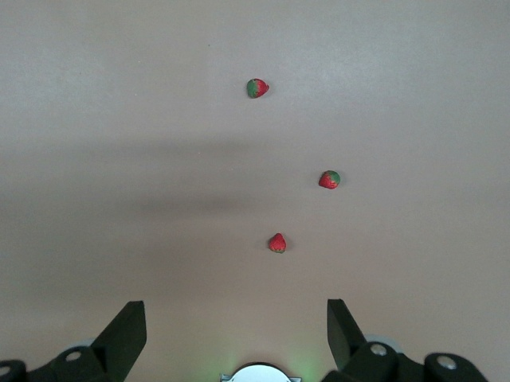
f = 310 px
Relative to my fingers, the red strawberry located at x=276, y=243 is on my right.
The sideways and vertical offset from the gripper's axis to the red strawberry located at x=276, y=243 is 2 in right and 3 in down.
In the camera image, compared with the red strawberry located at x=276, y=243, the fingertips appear lower.
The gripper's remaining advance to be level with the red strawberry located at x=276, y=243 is 17 in.
